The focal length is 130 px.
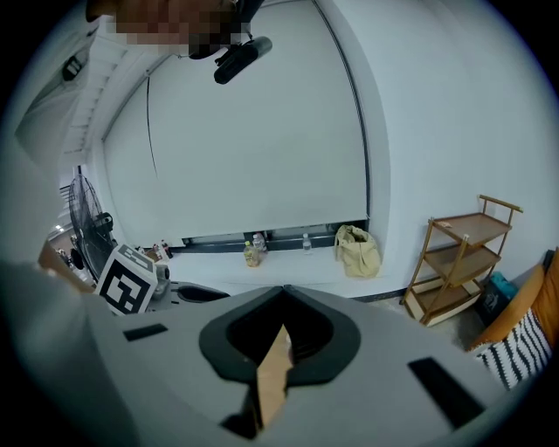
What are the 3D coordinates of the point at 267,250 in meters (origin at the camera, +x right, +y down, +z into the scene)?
(-0.126, 0.240, 1.133)

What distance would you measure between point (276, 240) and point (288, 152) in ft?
2.480

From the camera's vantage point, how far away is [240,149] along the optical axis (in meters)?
0.784

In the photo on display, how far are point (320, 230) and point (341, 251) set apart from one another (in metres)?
0.419

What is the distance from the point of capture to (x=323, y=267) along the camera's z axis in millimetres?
833

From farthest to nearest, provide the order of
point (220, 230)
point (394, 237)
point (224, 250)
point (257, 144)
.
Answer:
point (224, 250) → point (220, 230) → point (257, 144) → point (394, 237)

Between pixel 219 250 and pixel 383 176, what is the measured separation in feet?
4.763

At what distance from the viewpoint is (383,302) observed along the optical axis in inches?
32.02

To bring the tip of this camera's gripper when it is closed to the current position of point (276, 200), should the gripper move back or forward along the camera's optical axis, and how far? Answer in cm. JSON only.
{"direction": "forward", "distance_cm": 76.4}

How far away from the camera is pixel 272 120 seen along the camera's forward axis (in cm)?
69.3

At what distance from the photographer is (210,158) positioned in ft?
2.723

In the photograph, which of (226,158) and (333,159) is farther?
(226,158)

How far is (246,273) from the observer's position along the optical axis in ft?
2.989

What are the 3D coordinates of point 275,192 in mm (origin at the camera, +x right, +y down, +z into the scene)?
(-43, -198, 853)

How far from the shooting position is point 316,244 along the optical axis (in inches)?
42.50

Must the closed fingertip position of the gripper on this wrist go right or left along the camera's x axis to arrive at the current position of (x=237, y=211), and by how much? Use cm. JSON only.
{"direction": "left", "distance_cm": 32.5}

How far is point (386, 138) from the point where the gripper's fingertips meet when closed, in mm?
778

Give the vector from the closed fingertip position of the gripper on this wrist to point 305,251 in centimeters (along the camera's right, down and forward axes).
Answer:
(18.2, 16.9, 87.6)

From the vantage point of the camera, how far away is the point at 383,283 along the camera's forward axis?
76.4 cm

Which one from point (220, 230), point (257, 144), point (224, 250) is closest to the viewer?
point (257, 144)

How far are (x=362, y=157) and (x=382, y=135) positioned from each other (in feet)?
0.658

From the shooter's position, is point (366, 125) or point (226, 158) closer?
point (366, 125)

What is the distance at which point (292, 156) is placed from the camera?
2.490 feet

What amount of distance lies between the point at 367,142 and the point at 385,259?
734mm

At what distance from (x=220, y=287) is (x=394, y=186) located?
1.388 meters

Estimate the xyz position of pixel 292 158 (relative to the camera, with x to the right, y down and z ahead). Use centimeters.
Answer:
(6.1, -39.4, 76.3)

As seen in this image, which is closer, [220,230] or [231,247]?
[220,230]
